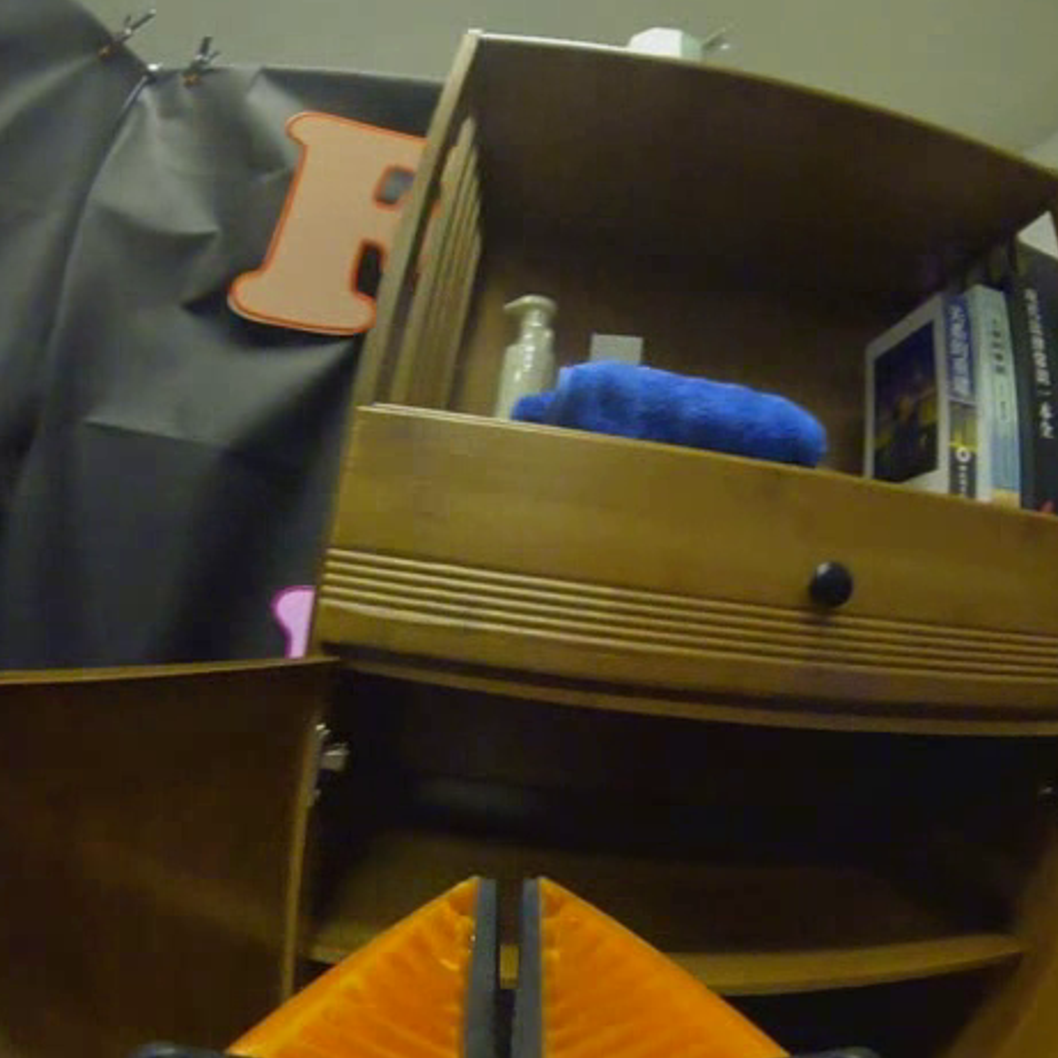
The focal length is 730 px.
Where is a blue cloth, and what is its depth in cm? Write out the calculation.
Location: (629, 400)
Edges: (553, 388), (822, 432)
Size in pixels = √((822 - 553)² + (432 - 388)²) = 273 px
Physical size ≈ 16.7 cm
Depth = focal length · physical size / size in pixels = 730 · 16.7 / 273 = 44.7 cm
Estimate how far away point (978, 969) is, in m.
0.420
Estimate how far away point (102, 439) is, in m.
0.637
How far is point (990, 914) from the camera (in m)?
0.437
